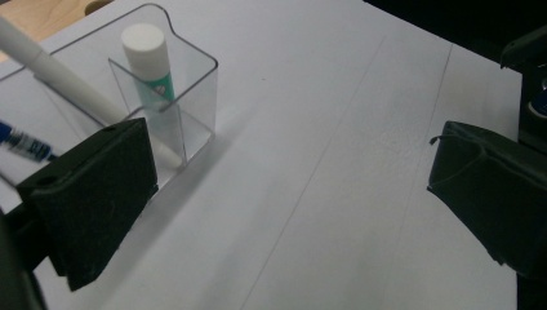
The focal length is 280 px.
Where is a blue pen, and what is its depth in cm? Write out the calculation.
Position in the image: (22, 142)
Opposite edges: (21, 154), (30, 136)
Size in the image = sqrt((30 - 21)**2 + (154 - 136)**2) = 20 px
Real size ~ 1.0 cm
Depth = focal length * real size / size in the image = 280 * 1.0 / 20 = 14.0 cm
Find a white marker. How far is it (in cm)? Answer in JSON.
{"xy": [63, 85], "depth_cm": 14.6}
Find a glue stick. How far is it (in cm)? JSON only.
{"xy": [150, 61], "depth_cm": 17.4}
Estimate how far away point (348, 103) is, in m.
0.32
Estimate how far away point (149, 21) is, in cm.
18.8
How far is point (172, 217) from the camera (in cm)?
21.9
